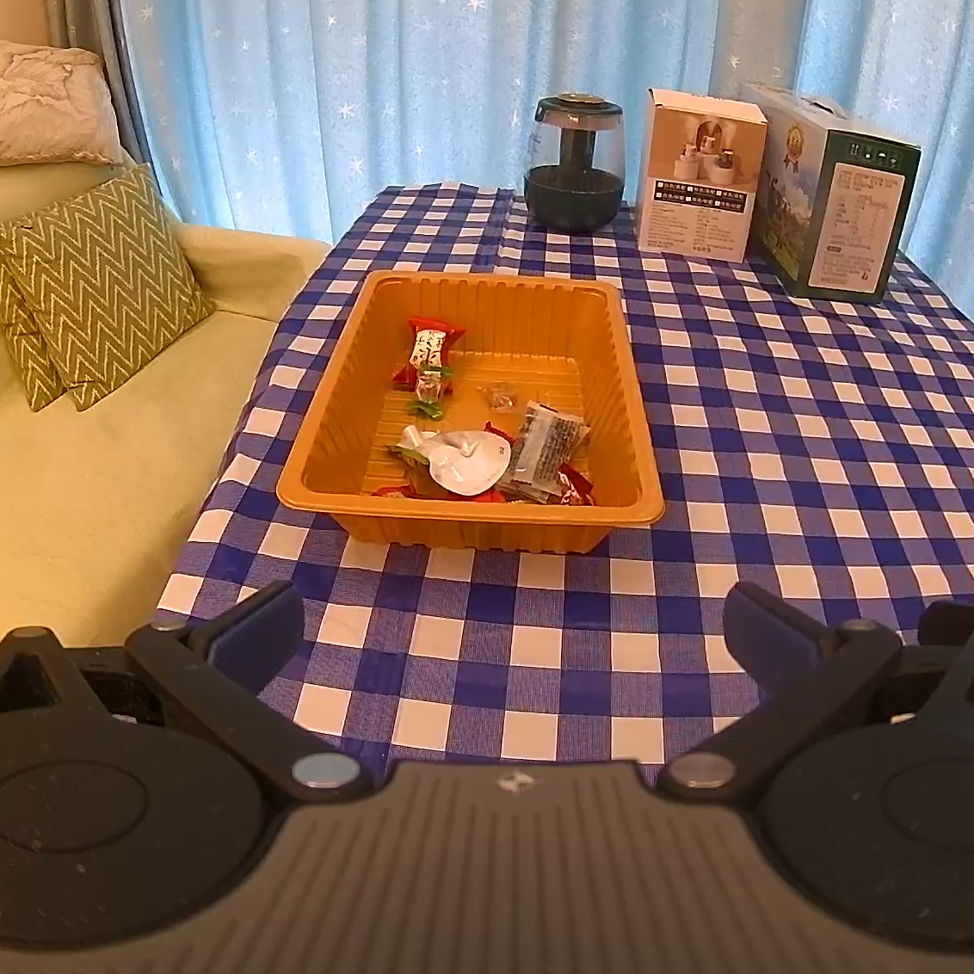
Give a pixel on the white box, and its distance along the optical axis in cm. Answer: 701,175, 68 centimetres
Work out how far the yellow-green sofa at 0,436 is from the camera's viewpoint. (in cm) Leave out the unit. Answer: 91
Where in the image can you see a checked tablecloth? Answer: 833,436
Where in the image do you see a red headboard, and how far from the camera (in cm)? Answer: no red headboard in this image
is there a green box here Answer: yep
